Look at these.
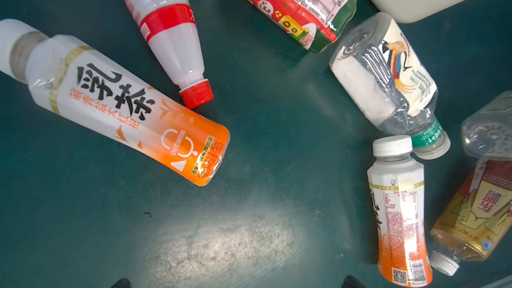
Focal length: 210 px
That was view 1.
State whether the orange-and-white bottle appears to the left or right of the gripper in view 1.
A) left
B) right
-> B
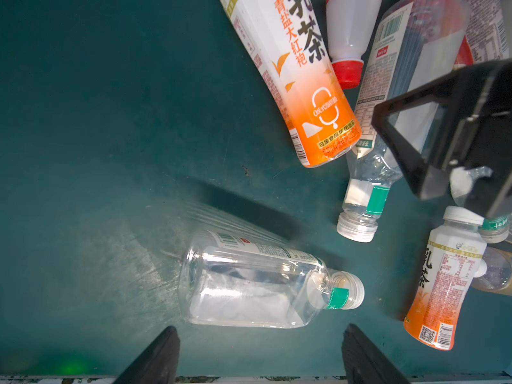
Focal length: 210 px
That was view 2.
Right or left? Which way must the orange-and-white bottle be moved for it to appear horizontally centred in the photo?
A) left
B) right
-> A
